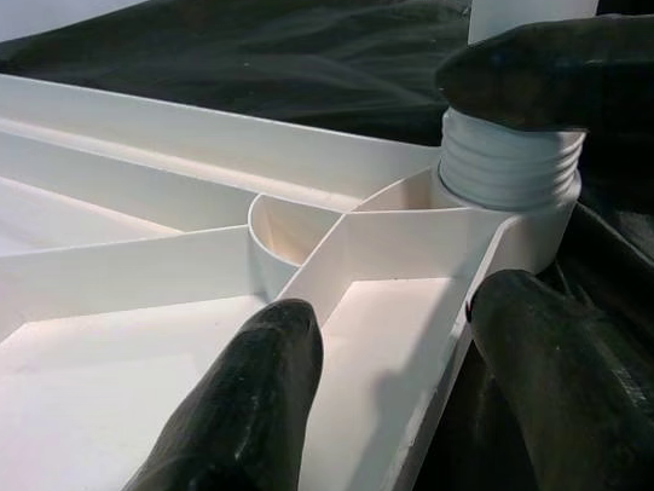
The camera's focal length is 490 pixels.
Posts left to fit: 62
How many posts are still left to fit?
62 posts
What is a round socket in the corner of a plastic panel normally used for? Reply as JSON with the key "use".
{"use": "holding the end of a post or leg in place"}
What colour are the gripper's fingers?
Black
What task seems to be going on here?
A gripper with dark fingers is fitting a round, ribbed post into the corner of a ribbed plastic panel.
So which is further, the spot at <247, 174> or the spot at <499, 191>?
the spot at <247, 174>
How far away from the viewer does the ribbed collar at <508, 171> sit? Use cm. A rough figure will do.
~16 cm
